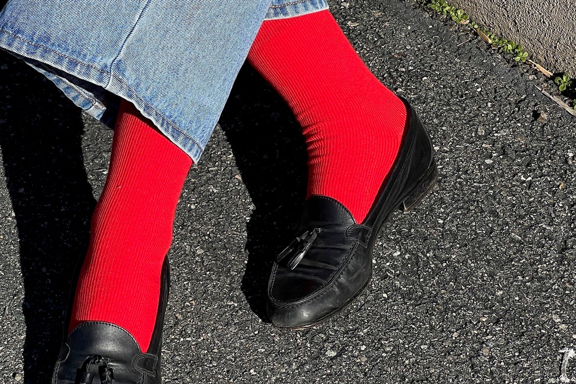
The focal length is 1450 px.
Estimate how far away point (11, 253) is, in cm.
137.3
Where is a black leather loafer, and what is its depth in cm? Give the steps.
Position in the image: (343, 240)
Opposite edges: (273, 322), (428, 136)
Size in pixels = sqrt((428 - 273)**2 + (322 - 136)**2) = 242 px
Physical size ~ 21.8 cm
Depth = focal length * physical size / size in pixels = 1450 * 21.8 / 242 = 130.6 cm
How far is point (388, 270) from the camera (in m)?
1.367
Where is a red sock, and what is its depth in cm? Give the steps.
Position in the image: (131, 228)
Opposite edges: (114, 323), (148, 120)
Size in pixels = sqrt((148 - 114)**2 + (323 - 120)**2) = 206 px
Physical size ~ 17.8 cm
Depth = focal length * physical size / size in pixels = 1450 * 17.8 / 206 = 125.3 cm
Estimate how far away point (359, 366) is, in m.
1.290
